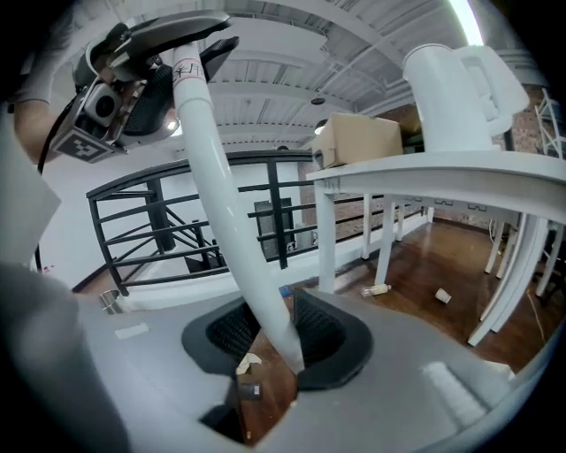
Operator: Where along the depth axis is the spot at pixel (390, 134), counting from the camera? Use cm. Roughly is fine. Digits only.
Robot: 27
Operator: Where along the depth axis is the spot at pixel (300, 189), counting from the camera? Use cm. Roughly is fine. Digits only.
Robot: 650
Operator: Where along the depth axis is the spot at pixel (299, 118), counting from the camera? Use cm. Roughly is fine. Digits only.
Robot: 356
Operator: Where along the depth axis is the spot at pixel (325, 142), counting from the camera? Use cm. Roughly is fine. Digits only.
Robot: 34
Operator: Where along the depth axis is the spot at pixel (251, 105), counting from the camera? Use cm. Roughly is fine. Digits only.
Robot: 269
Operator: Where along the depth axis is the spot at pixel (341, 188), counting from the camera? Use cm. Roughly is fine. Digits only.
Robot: 37
